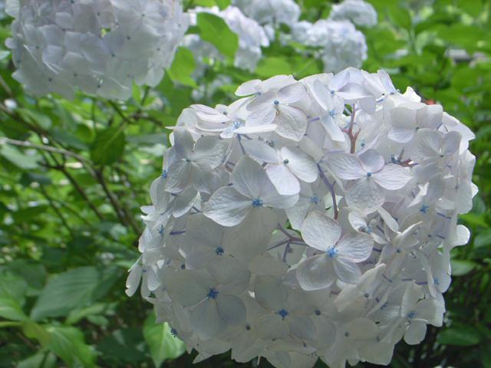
How far into the scene is the white flower ball at 237,27, counting from the camera?
=> 153.0 cm, roughly.
From the camera, how far is pixel 191,212?
=> 77.0 cm from the camera.
I need to know which is nearer the camera, pixel 407,162 or the green leaf at 66,293.
=> It looks like pixel 407,162 is nearer.
How far is pixel 186,156 from me, looking through this camera?
=> Roughly 77.6 cm.
How far from the camera would you say pixel 433,294 is?
=> It's about 77.9 cm away.
Please determine how far apart the green leaf at 66,293 and the white flower ball at 237,27 are.
=> Straight line: 60.5 cm.
